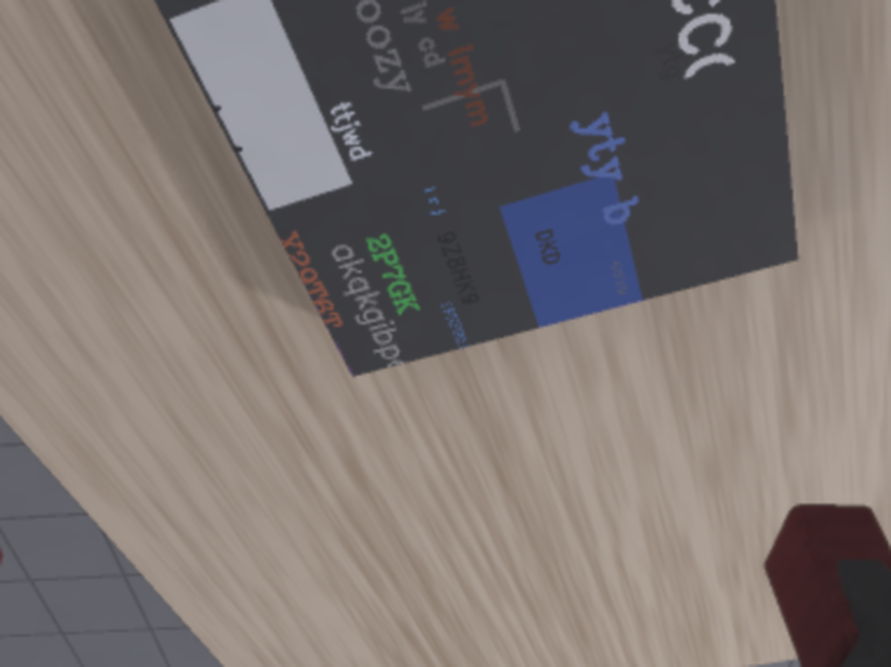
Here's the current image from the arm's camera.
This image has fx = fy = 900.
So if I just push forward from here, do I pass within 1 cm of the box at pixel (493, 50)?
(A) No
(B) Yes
A
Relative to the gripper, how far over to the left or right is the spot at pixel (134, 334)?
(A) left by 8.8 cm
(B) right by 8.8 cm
A
